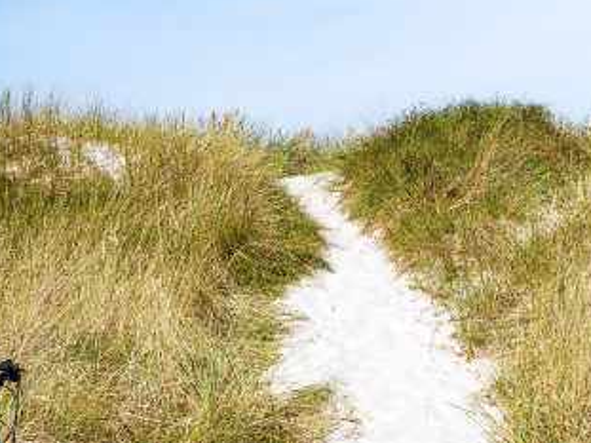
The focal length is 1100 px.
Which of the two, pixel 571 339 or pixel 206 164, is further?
pixel 206 164

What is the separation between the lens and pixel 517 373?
808 cm

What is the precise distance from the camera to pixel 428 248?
11675mm

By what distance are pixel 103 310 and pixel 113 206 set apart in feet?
9.63

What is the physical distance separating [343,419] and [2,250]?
13.2ft

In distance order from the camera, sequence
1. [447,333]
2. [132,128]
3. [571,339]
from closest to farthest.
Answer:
[571,339] < [447,333] < [132,128]

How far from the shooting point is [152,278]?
9.93 m

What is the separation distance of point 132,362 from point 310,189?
26.0ft

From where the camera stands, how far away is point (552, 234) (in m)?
10.6

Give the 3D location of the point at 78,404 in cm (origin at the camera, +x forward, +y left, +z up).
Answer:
(727, 139, -119)

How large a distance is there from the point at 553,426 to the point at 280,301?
4424 millimetres

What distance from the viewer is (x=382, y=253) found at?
490 inches

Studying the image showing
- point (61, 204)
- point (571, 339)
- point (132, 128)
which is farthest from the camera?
point (132, 128)

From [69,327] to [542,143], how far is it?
23.0 ft

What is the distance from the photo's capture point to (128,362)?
8110 mm

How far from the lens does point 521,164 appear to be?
13.0 meters

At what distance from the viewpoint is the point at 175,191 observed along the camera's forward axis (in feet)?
40.6

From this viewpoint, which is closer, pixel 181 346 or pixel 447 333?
pixel 181 346

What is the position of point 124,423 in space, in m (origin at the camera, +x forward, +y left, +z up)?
(7.24, 1.10, -1.31)

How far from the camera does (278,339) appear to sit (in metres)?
9.92

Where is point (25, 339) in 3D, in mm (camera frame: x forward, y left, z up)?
(8359, 1972, -877)

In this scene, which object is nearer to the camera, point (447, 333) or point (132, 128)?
point (447, 333)

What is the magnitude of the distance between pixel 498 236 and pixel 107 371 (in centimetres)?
470
